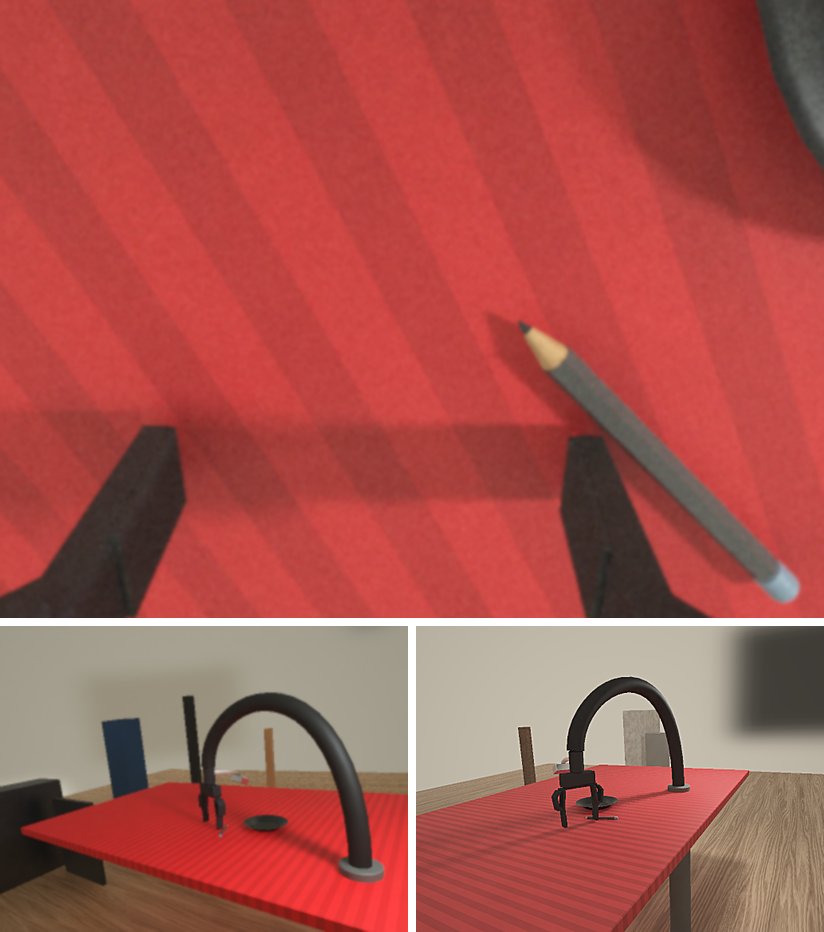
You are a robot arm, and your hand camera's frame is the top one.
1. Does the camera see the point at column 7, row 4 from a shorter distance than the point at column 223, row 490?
yes
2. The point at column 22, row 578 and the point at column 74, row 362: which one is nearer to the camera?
point at column 74, row 362
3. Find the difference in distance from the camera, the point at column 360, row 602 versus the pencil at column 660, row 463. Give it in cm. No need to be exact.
3
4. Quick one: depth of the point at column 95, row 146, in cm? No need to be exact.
14
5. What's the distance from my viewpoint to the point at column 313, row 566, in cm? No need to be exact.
19
